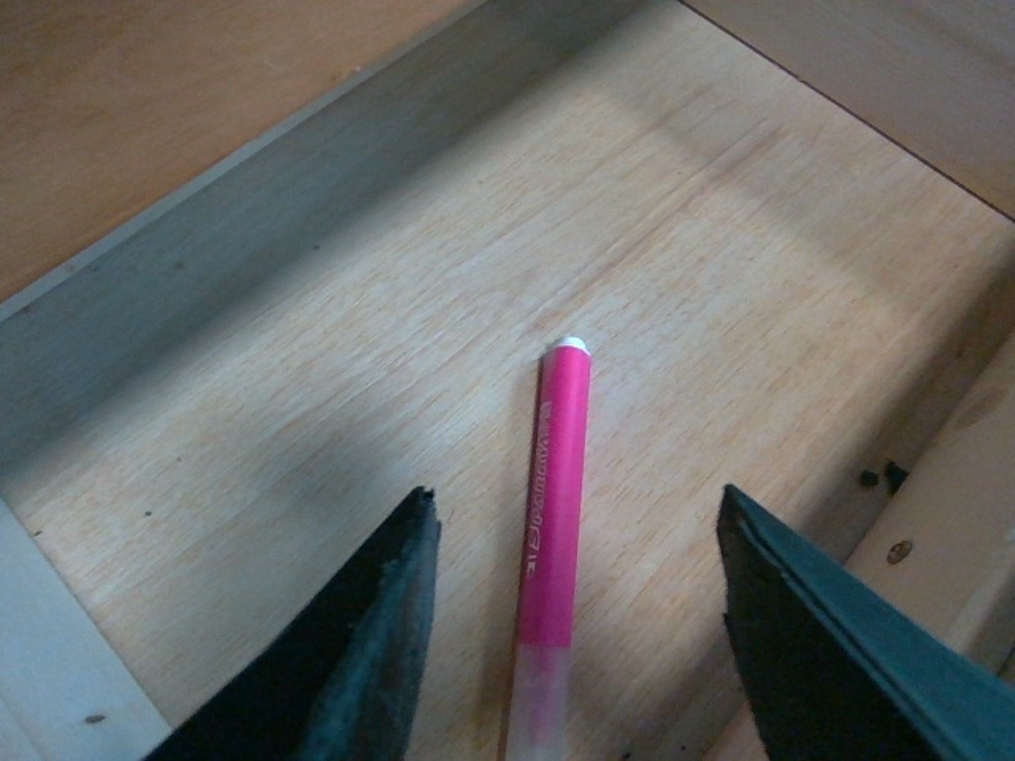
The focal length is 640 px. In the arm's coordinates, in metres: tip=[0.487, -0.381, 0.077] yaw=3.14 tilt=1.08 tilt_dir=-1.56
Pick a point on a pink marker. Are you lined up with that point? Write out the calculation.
Pink marker: at (555, 508)
Where the gripper would land if lowered vertically: (539, 637)
Gap right in the image: about 0.006 m
Gap up in the image: about 0.037 m
Image right, in the arm's axes = (cos(yaw), sin(yaw)) = (cos(3.14), sin(3.14)) = (-1.000, 0.002)
Image up, in the arm's axes = (-sin(yaw), cos(yaw)) = (-0.002, -1.000)
Move = gap right * image right + gap up * image up = 0.006 * (-1.000, 0.002) + 0.037 * (-0.002, -1.000) = (-0.006, -0.037) m
Goal = tip + move = (0.487, -0.381) + (-0.006, -0.037) = (0.481, -0.418) m
Distance to move = sqrt((-0.006)^2 + (-0.037)^2) = 0.037 m
Lined up (within 0.02 m)? 0.037 >= 0.02, so no
